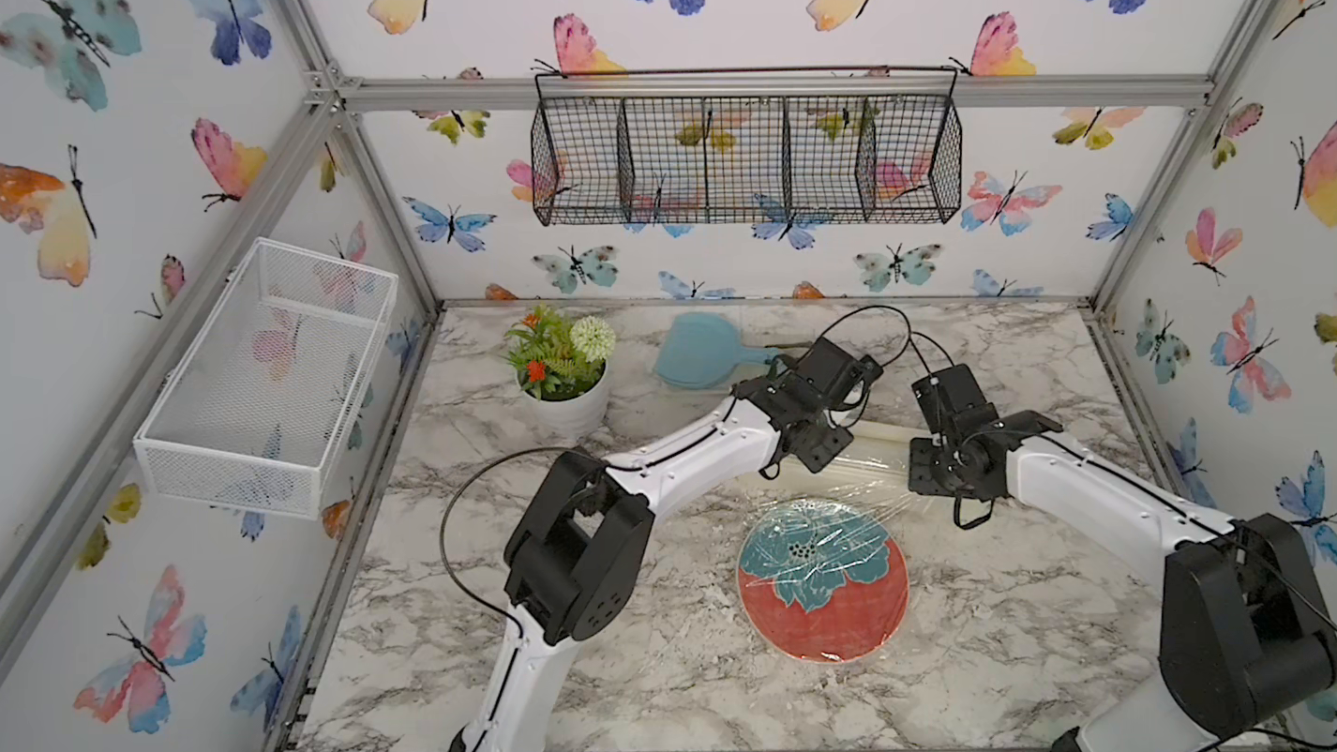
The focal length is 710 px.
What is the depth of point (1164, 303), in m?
1.14
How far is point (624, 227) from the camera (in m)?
1.16
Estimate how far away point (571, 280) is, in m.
1.24
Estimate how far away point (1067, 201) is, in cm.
111.8
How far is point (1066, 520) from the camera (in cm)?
59.2
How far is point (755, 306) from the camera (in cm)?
124.0
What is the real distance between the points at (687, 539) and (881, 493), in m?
0.27
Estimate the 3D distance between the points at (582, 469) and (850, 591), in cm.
48.2
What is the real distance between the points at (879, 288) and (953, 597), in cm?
56.1
